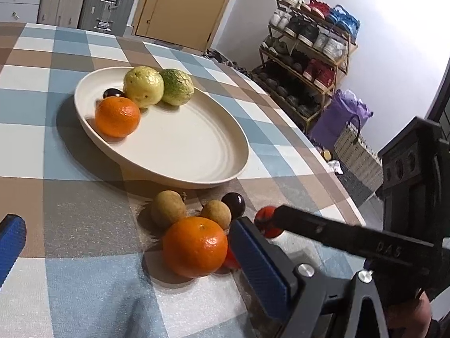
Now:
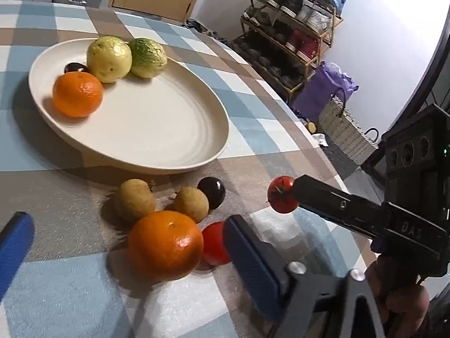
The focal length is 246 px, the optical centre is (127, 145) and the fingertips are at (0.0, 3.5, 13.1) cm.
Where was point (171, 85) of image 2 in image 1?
[197, 113]
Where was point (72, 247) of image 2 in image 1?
[112, 247]
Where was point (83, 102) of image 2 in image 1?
[124, 123]
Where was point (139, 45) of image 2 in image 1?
[170, 75]
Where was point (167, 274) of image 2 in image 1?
[197, 269]
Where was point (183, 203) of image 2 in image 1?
[209, 212]
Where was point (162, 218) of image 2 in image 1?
[194, 222]
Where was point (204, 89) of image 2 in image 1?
[226, 117]
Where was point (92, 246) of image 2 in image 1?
[130, 247]
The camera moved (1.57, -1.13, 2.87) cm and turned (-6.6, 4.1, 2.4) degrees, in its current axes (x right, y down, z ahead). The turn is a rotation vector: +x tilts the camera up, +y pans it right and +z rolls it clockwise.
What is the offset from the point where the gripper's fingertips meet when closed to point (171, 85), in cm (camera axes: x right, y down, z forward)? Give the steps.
In image 1: (197, 113)
Lens distortion: small
Corrected for the turn = (197, 113) rotated by (6.6, -4.1, -2.4) degrees = (178, 82)
Shift in x = 178 - 171 = 7 px, too small to triangulate
Estimated depth ≈ 32.5 cm
Right of the camera ≈ 6.1 cm
Down from the camera ≈ -8.2 cm
Offset = (right, down, depth) - fingertips = (6.1, -8.2, 32.5) - (0.0, 3.5, 13.1) = (6.1, -11.7, 19.4) cm
Between the fingers? no
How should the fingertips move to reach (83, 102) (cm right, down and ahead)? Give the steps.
In image 1: (124, 123)
Lens distortion: small
Corrected for the turn = (124, 123) rotated by (6.6, -4.1, -2.4) degrees = (105, 94)
Shift in x = 105 - 83 = 22 px
Pixels from centre = 105 - 127 = -22 px
Depth = (focal length × move right - pixels from centre × move ahead) / shift = (246 × 1.57 - (-22) × 2.87) / 22 = (386.22 - (-63.14)) / 22 = 449.36 / 22 = 20.4 cm
Right of the camera = (x - centre x) × depth / focal length = (83 - 127) × 20.4 / 246 = -3.6 cm
Down from the camera = (y - centre y) × depth / focal length = (102 - 145) × 20.4 / 246 = -3.6 cm
Offset = (right, down, depth) - fingertips = (-3.6, -3.6, 20.4) - (0.0, 3.5, 13.1) = (-3.6, -7.1, 7.3) cm
Between the fingers? no
